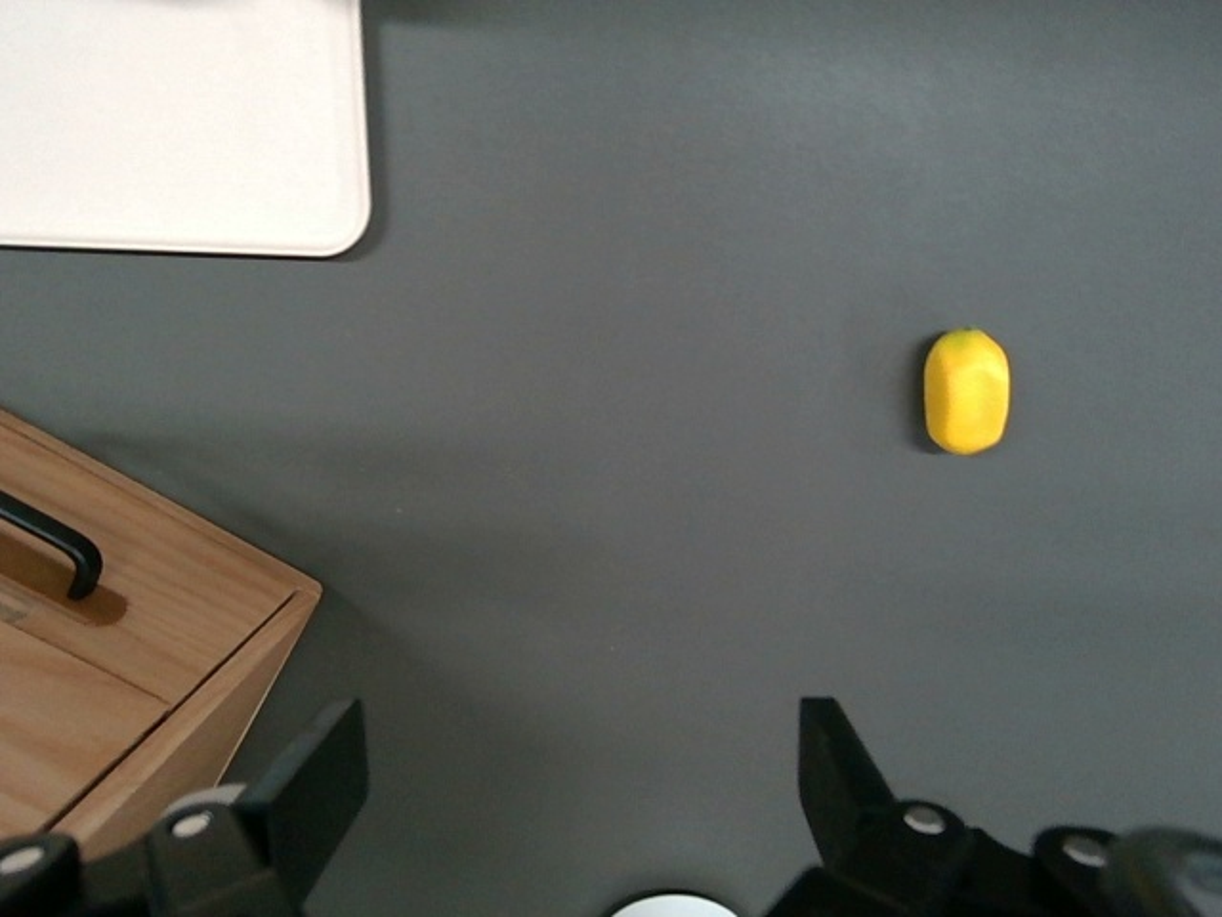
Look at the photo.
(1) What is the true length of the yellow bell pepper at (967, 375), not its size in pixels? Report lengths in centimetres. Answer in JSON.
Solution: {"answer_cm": 7.9}
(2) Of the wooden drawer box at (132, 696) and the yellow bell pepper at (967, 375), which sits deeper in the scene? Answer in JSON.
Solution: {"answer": "yellow bell pepper"}
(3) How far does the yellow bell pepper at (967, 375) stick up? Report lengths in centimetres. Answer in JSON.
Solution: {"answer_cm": 4.7}
